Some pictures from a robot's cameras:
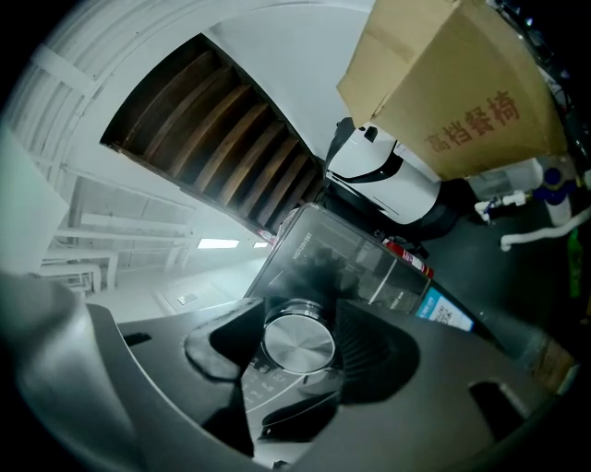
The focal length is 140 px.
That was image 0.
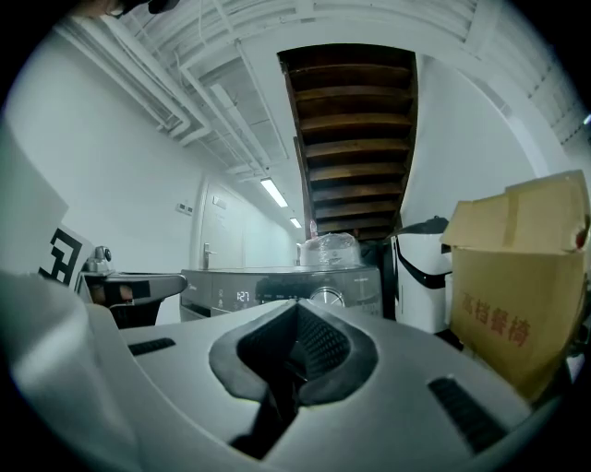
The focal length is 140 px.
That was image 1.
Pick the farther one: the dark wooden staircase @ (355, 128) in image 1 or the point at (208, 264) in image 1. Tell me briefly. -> I'd go with the point at (208, 264) in image 1.
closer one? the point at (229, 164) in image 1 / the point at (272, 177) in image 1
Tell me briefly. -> Should be the point at (229, 164) in image 1.
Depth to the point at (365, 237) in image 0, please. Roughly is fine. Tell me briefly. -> The point at (365, 237) in image 0 sits about 0.11 m away.
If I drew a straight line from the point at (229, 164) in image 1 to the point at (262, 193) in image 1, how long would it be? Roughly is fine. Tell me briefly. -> approx 1.20 m
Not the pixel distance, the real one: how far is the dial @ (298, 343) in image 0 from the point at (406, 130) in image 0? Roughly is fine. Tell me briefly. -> Straight line: 0.61 m.
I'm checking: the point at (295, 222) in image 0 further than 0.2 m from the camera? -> No
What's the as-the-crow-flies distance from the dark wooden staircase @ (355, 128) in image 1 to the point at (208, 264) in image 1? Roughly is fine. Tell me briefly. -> About 2.28 m apart.
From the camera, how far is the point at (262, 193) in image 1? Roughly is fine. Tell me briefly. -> I'd say 3.19 m.
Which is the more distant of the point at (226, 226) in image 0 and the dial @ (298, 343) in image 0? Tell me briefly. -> Farther: the point at (226, 226) in image 0
